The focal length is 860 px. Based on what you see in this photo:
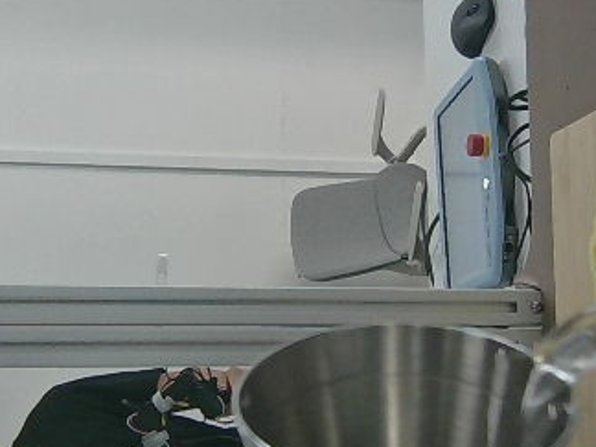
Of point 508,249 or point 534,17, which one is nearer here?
point 534,17

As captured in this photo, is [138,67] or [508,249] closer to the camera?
[508,249]

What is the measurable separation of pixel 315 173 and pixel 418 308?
203.9 centimetres

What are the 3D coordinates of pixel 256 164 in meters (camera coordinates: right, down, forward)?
(-0.128, -0.183, 2.676)

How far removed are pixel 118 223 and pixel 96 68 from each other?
49.0 cm

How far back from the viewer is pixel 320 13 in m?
2.792

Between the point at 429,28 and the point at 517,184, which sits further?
the point at 429,28

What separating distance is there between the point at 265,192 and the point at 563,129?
2.071 m

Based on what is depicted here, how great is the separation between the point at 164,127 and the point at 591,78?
7.068 ft

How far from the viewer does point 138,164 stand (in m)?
2.639

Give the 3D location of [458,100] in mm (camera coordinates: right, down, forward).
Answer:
(223, -171, 1177)

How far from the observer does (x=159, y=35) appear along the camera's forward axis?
8.925ft

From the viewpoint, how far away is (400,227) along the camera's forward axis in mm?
2220

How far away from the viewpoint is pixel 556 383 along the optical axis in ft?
0.620

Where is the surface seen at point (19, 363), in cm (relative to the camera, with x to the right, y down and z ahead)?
(-20.7, 10.4, 64.5)

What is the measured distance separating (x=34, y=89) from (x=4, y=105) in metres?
0.100

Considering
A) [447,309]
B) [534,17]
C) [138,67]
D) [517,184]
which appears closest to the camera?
[447,309]

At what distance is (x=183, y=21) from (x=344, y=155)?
2.187 feet

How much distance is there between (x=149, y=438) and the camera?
1288mm

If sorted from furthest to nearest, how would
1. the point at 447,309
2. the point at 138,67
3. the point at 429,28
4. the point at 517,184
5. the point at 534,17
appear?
the point at 138,67 > the point at 429,28 > the point at 517,184 > the point at 534,17 > the point at 447,309

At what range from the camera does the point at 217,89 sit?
2714 millimetres

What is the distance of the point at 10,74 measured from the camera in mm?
2651

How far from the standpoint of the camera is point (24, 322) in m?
0.646
